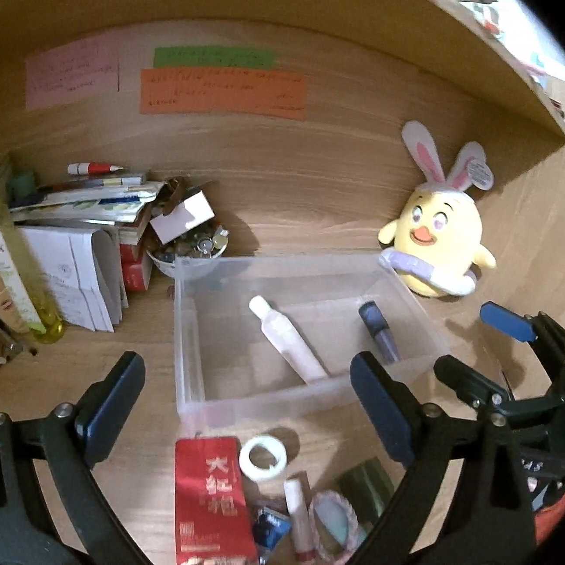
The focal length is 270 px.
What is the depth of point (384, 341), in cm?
28.5
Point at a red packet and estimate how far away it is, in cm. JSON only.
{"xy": [211, 496], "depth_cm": 15.7}
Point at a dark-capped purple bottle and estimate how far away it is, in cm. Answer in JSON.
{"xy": [379, 332], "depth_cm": 29.2}
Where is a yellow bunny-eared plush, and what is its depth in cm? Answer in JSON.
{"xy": [440, 243], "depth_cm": 30.8}
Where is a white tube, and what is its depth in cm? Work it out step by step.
Location: (290, 339)
Opposite edges: (276, 349), (298, 331)
Apparent span = sqrt((298 - 276)^2 + (349 - 331)^2) = 28 px
Actual span ≈ 3.2 cm
Depth = focal length * actual span / apparent span = 270 * 3.2 / 28 = 30.9 cm
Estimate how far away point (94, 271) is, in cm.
22.2
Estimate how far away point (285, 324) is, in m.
0.297
